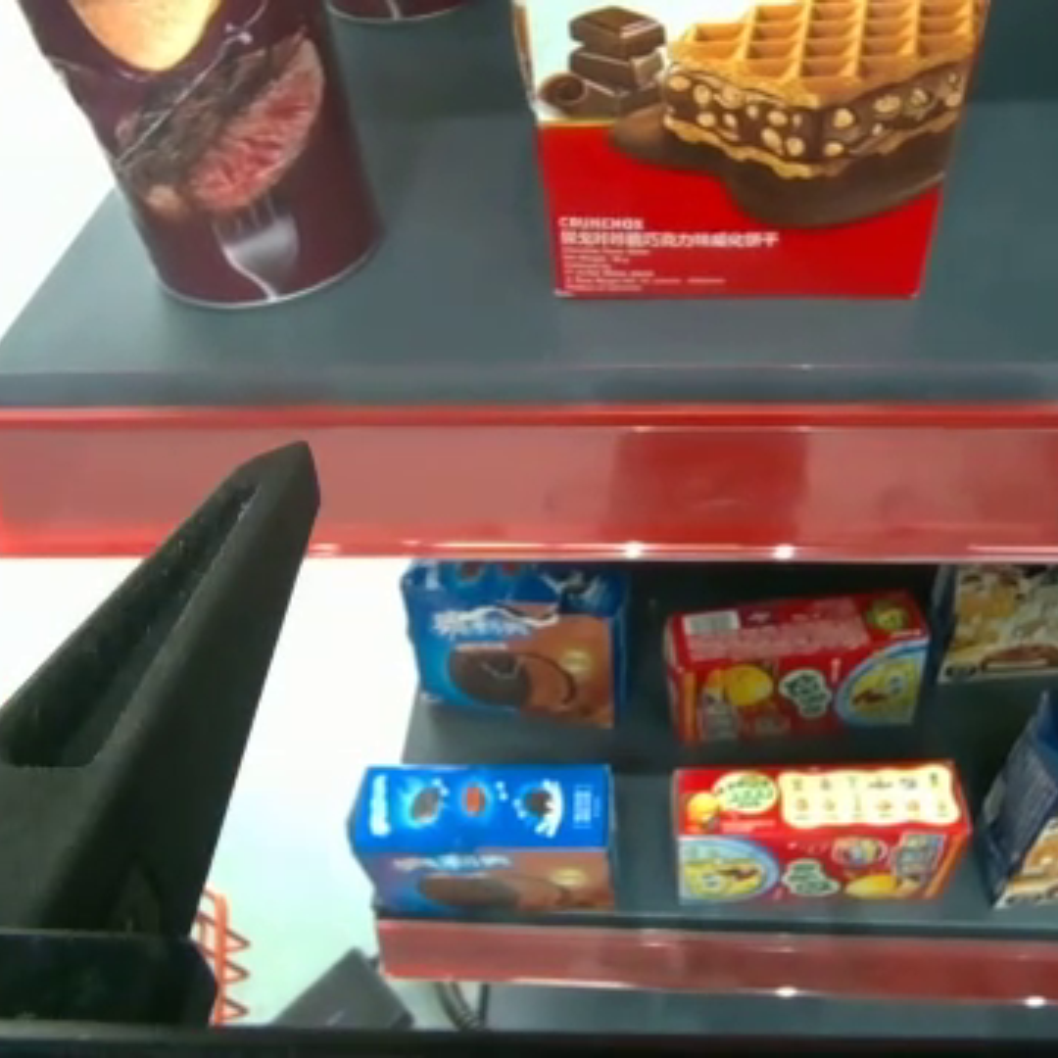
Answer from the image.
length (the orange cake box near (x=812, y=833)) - 5.9 inches.
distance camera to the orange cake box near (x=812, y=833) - 19.5 inches.
